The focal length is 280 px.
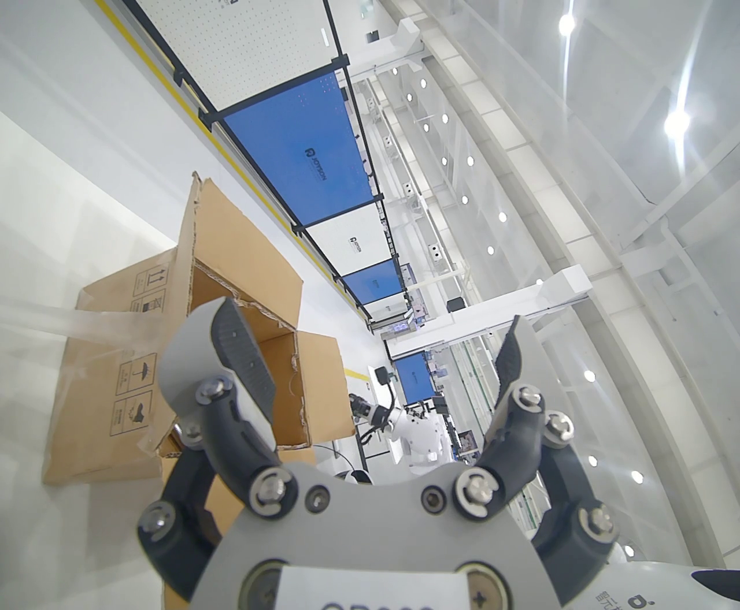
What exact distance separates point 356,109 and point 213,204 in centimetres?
238.1

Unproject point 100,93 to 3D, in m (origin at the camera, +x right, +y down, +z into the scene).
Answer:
(-1.276, -0.985, 1.151)

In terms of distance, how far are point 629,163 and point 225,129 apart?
4651 millimetres

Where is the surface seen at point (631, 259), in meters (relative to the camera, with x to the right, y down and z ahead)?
(3.708, -0.666, 3.805)

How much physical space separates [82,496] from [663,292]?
5.432 metres

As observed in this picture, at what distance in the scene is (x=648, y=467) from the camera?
3.745 m

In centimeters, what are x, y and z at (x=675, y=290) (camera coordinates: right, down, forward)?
(400.4, -18.8, 338.7)

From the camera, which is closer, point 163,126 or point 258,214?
point 163,126

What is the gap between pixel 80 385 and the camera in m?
0.279

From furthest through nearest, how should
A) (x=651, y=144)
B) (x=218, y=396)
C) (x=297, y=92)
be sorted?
(x=651, y=144), (x=297, y=92), (x=218, y=396)

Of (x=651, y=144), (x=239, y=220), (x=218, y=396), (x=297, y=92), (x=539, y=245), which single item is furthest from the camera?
(x=539, y=245)

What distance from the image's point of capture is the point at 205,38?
159.1 cm

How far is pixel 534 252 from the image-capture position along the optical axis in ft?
16.660

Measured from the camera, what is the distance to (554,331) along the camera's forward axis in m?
5.296

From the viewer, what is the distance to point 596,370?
14.650 ft

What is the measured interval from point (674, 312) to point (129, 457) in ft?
17.676

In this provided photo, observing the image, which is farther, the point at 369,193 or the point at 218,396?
the point at 369,193

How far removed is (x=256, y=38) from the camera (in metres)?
1.668

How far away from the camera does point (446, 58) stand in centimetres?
548.3

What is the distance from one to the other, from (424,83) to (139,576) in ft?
27.444

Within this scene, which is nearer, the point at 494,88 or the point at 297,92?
the point at 297,92

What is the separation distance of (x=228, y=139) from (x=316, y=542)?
2.840 metres

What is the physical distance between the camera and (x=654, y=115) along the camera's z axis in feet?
9.147
